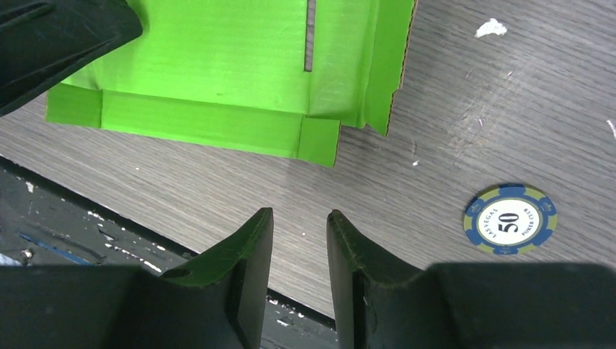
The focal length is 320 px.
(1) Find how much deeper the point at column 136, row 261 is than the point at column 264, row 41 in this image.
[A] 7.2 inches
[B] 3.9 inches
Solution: B
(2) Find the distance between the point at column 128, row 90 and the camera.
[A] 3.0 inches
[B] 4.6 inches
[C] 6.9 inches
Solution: C
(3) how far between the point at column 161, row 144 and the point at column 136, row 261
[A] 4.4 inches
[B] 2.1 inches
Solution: A
